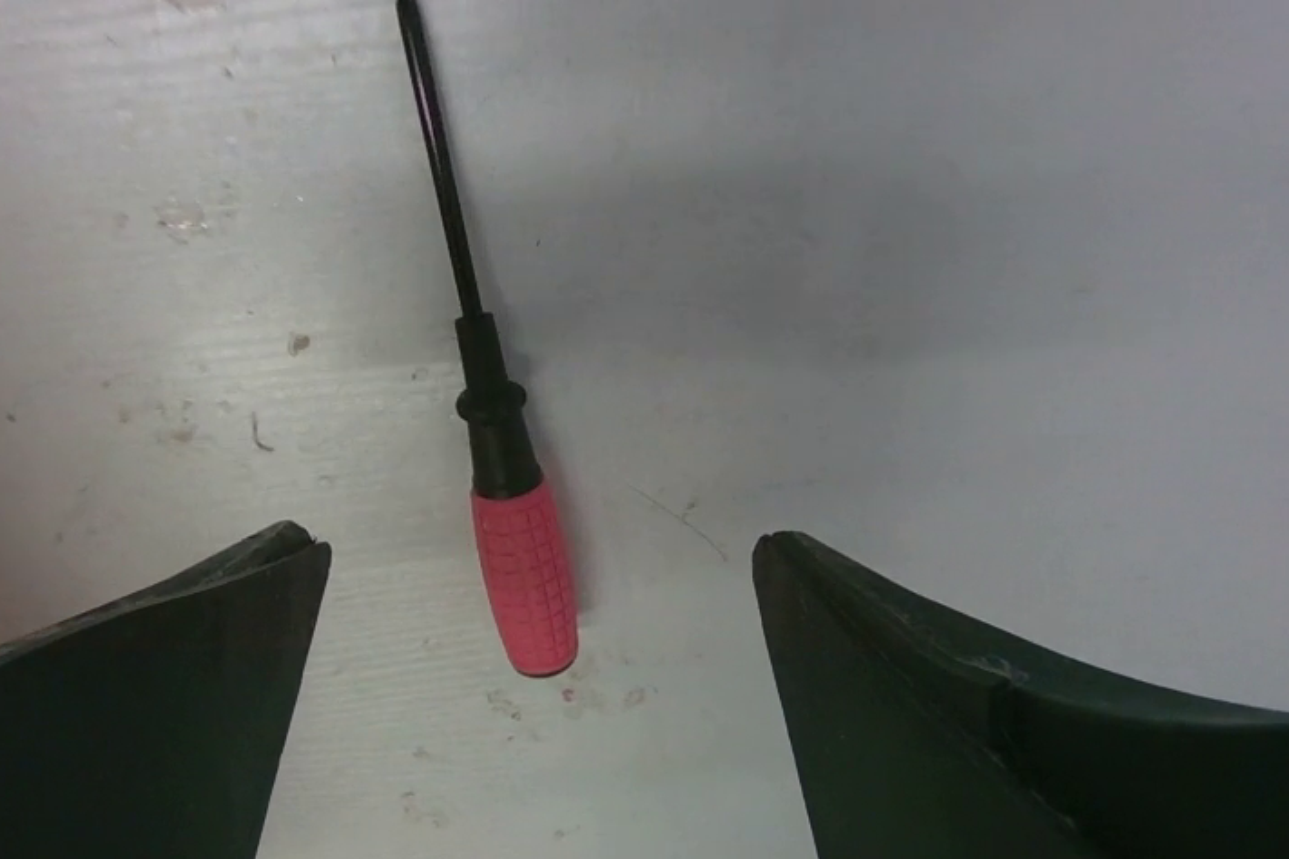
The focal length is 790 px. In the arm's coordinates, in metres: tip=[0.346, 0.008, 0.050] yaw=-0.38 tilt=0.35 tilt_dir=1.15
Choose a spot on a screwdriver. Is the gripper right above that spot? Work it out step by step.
Screwdriver: pixel (521, 542)
Where the gripper would land: (534, 425)
Offset right in the image ≈ -0.004 m
Offset up in the image ≈ -0.025 m
Image right, in the arm's axes = (cos(yaw), sin(yaw)) = (cos(-0.38), sin(-0.38)) = (0.929, -0.371)
Image up, in the arm's axes = (-sin(yaw), cos(yaw)) = (0.371, 0.929)
Move = offset right × image right + offset up × image up = -0.004 × (0.929, -0.371) + (-0.025) × (0.371, 0.929) = (-0.013, -0.022) m
New position = tip + move = (0.346, 0.008) + (-0.013, -0.022) = (0.333, -0.014) m
Length of the move = √((-0.013)² + (-0.022)²) = 0.026 m
Lined up (within 0.02 m)? 0.026 ≥ 0.02, so no
